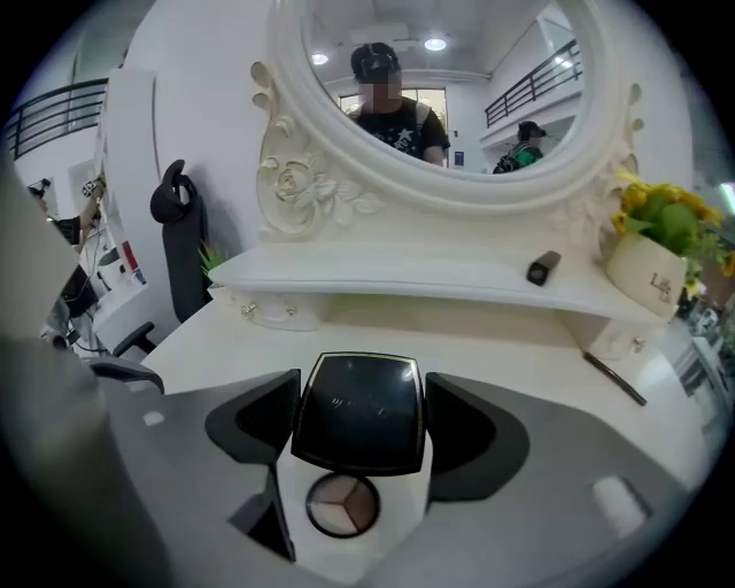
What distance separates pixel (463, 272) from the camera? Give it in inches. Estimated at 6.2 in.
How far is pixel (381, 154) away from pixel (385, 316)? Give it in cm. Around 21.1 cm.
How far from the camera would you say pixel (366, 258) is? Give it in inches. About 8.0 in.
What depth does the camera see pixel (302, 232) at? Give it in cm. Approximately 27.1 cm.
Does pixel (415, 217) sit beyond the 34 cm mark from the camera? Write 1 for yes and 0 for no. 0
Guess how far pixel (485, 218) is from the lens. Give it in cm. It's roughly 18.9 cm from the lens.
